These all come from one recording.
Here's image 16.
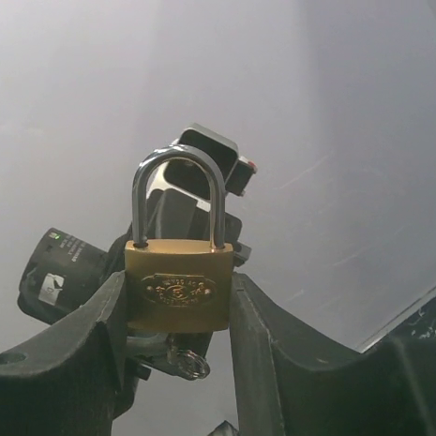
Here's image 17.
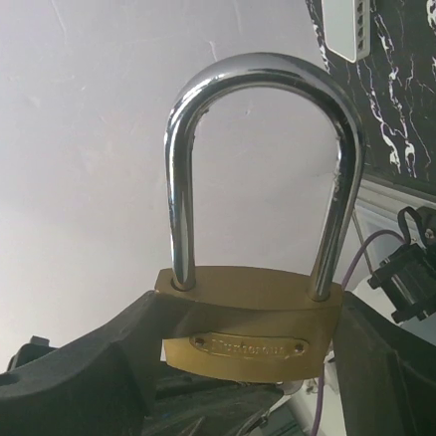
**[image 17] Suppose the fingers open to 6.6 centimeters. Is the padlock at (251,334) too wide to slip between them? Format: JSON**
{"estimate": false}

